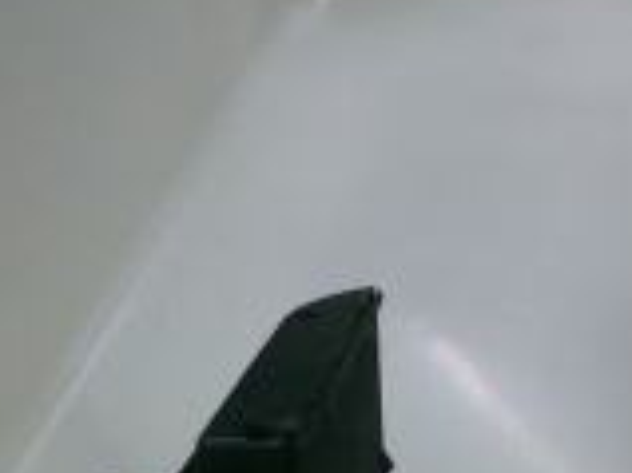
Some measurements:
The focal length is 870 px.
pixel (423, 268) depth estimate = 23.6 cm
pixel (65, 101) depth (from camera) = 26.2 cm
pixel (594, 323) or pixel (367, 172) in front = pixel (594, 323)
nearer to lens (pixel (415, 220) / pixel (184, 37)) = pixel (415, 220)
